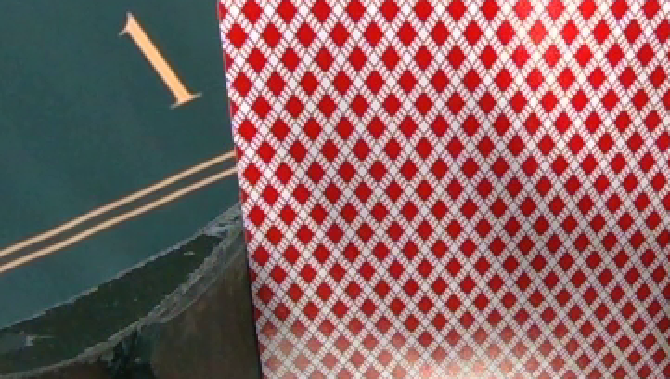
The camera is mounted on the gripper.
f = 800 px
Who is nearer to the camera, the spot at pixel 188,151 or the spot at pixel 193,287? The spot at pixel 193,287 is closer.
Who is nearer to the camera, the spot at pixel 316,342 or the spot at pixel 257,10? The spot at pixel 257,10 is closer.
What's the range from the camera to the spot at pixel 535,264? Depth: 4.3 inches.
